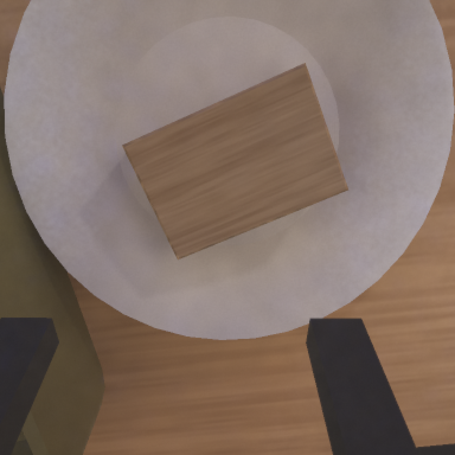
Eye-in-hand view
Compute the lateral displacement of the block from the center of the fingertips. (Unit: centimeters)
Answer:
Right: 1.7 cm
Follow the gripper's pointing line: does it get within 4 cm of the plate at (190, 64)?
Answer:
No
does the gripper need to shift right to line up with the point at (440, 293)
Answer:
Yes
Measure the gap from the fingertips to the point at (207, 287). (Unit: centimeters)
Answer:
5.6 cm
